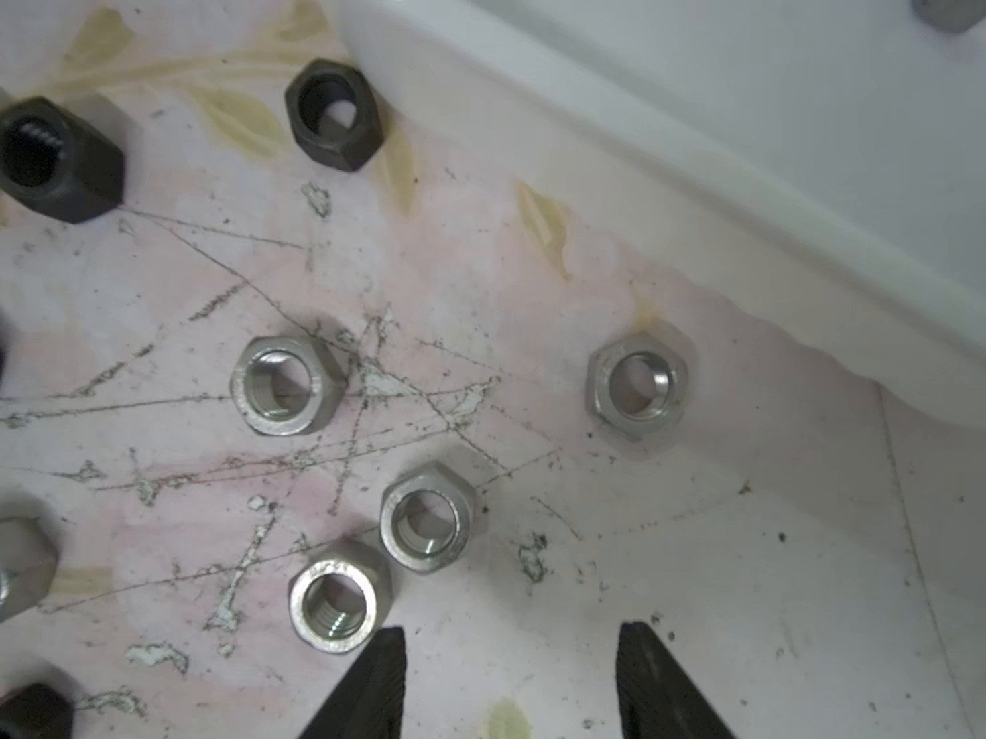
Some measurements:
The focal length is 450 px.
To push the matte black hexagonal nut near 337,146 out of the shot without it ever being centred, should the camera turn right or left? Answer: Right
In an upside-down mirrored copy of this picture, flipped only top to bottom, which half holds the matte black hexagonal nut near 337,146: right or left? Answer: Left
